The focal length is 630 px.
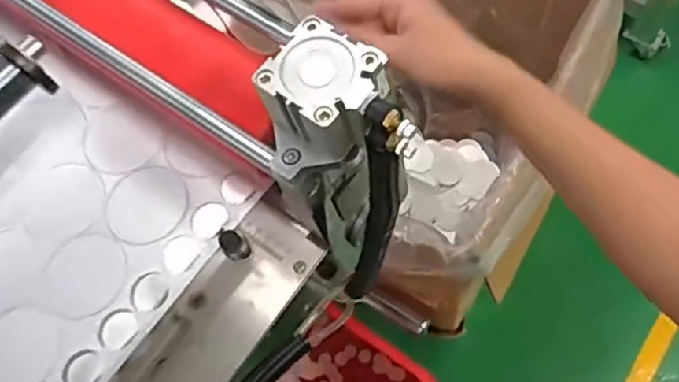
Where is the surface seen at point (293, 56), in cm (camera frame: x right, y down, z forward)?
(-2.4, -7.4, 34.4)

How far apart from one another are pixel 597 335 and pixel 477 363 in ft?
0.902

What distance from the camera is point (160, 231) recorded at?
517 millimetres

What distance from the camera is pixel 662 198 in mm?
383

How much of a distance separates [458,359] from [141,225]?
38.52 inches

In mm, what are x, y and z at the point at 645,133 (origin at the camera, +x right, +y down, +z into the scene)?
(908, -168, 1744)

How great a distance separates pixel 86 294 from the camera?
0.515m

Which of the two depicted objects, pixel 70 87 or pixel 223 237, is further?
pixel 70 87

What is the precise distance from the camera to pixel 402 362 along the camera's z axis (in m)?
1.092

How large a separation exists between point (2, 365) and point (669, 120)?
5.598 feet

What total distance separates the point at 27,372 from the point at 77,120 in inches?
7.87

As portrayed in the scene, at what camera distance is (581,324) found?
135.1 cm

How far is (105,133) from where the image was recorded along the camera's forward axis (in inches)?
21.92

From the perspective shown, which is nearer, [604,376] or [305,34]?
[305,34]

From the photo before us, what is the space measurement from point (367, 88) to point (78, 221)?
1.020ft

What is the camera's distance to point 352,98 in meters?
0.328

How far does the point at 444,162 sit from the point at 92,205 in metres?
0.960

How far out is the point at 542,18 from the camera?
1069mm

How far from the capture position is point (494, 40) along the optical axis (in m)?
1.183

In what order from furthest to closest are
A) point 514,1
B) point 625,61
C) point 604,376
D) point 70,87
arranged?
point 625,61 → point 604,376 → point 514,1 → point 70,87

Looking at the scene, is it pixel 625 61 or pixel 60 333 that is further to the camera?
pixel 625 61

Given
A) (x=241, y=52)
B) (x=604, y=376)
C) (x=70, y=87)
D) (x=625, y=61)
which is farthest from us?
(x=625, y=61)

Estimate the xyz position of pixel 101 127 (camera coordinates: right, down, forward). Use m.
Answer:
(-0.197, -0.055, 0.560)
